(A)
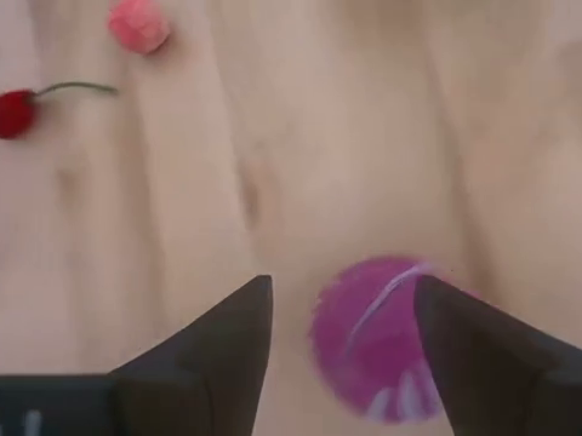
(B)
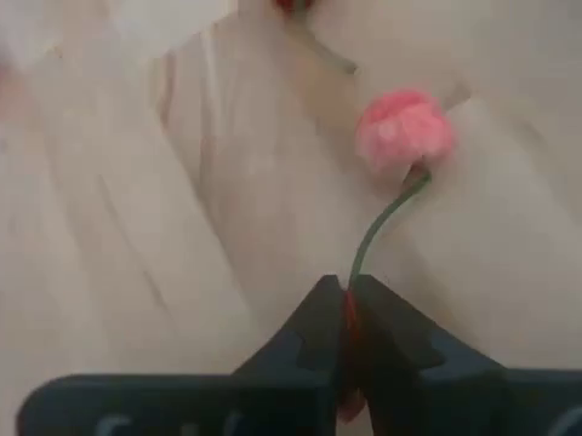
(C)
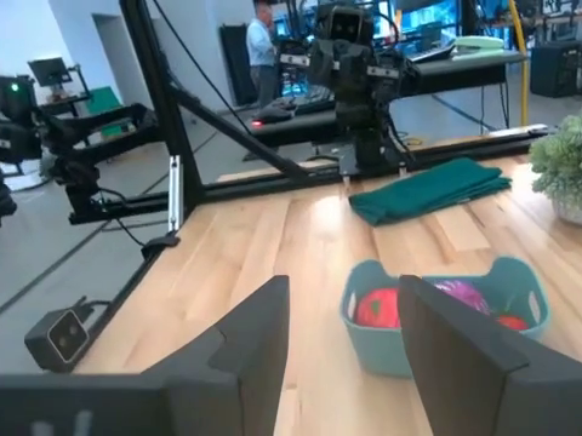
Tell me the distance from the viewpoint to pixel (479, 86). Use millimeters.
958 mm

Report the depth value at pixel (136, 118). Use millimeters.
799 mm

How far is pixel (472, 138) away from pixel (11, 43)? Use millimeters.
6069 mm

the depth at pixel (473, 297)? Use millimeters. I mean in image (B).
104 mm

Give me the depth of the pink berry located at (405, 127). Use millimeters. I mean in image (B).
101 mm

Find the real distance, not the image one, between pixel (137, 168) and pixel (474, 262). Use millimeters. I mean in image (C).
4855 mm

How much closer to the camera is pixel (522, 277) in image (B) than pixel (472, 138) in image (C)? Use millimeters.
718 mm

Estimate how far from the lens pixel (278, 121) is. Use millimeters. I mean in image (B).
134 mm

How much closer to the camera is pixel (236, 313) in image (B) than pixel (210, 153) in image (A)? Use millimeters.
63 mm

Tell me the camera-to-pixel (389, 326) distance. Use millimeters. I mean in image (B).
73 mm

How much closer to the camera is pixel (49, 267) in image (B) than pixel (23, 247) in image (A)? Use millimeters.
58 mm

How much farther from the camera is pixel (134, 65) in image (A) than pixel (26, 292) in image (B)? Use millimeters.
54 mm

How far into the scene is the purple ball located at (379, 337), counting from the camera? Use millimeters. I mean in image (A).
137 mm

